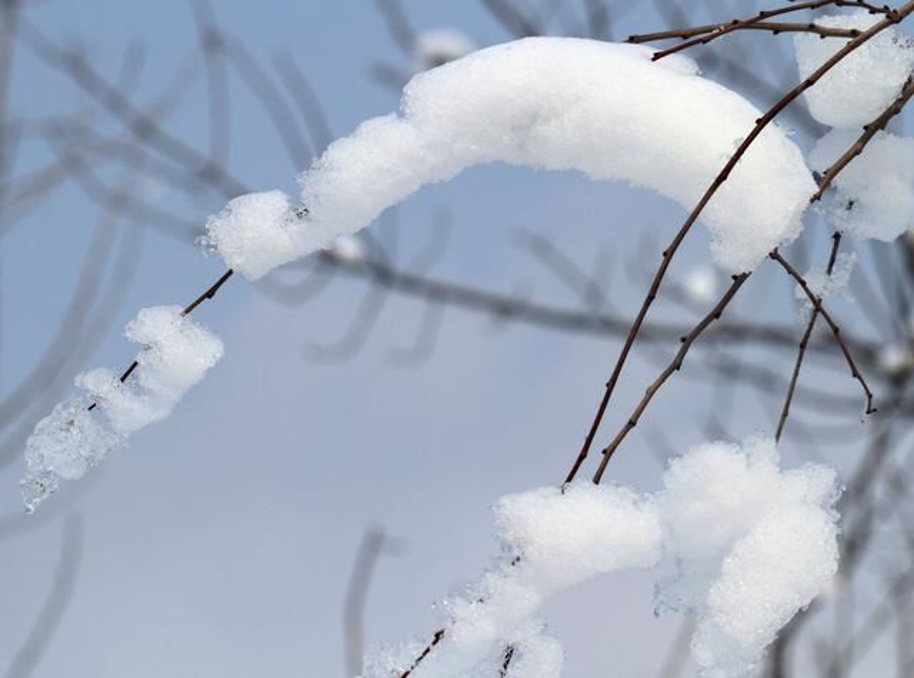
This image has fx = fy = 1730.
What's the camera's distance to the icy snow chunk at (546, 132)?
0.540 m
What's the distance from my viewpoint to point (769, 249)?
0.529 m
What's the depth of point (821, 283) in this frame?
0.579 m
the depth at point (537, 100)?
0.539 m
